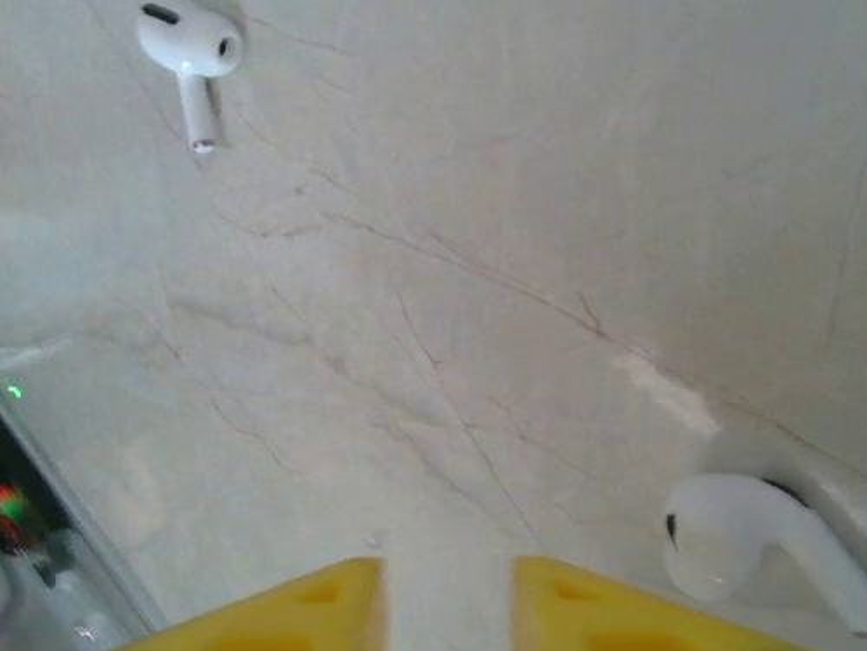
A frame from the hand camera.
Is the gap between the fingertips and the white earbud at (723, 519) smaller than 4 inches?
Yep.
